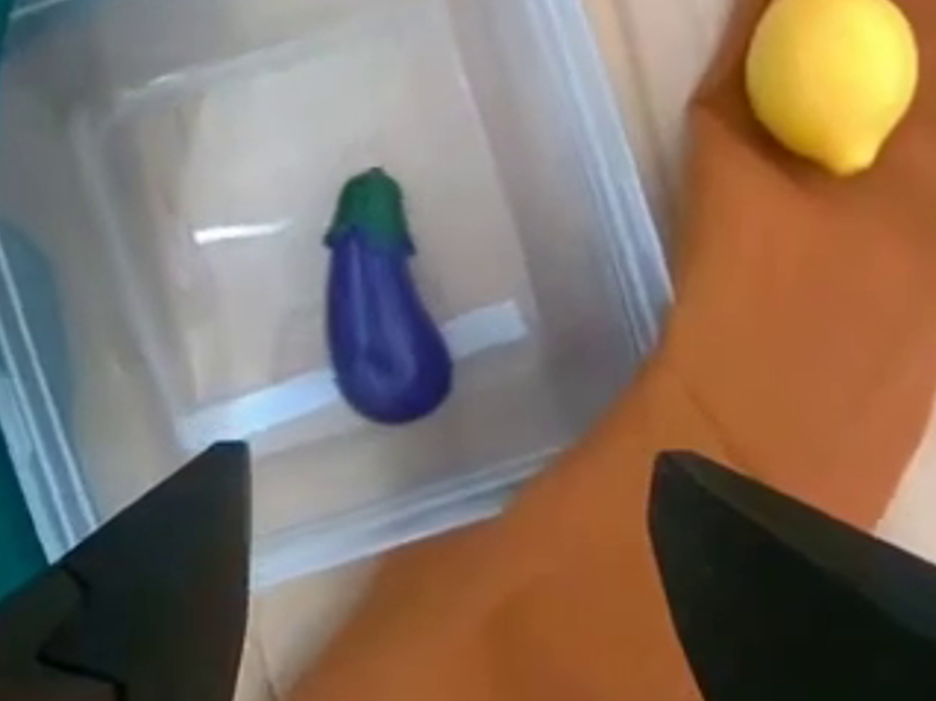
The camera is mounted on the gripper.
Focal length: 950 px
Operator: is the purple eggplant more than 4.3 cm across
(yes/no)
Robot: no
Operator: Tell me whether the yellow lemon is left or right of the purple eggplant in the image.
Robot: right
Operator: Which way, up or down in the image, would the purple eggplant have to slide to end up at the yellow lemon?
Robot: up
